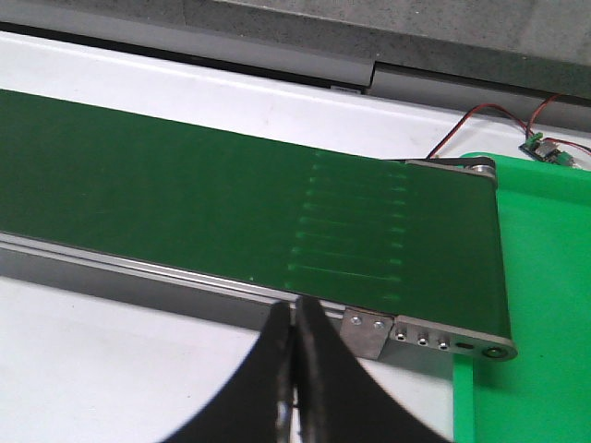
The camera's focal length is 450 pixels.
Query: How far is the point at (401, 305) from me, looking through this camera?
[A] 51.8 cm
[B] 18.4 cm
[C] 30.9 cm
Result: C
Query: Now determine: the point at (187, 35) or the point at (245, 214), which is farther from the camera?
[A] the point at (187, 35)
[B] the point at (245, 214)
Result: A
Query: For this photo, is the point at (345, 92) or the point at (255, 160) closer to the camera?
[A] the point at (255, 160)
[B] the point at (345, 92)
Result: A
Query: distance from camera to the point at (348, 288)?
[A] 15.2 cm
[B] 31.5 cm
Result: B
Query: what is distance of the point at (90, 350) to the camera
[A] 34.4 cm
[B] 63.0 cm
[C] 115.4 cm
[D] 211.4 cm
Result: A
Query: Work out how far the point at (245, 214) is from the point at (401, 305).
[A] 8.9 cm
[B] 13.3 cm
Result: B
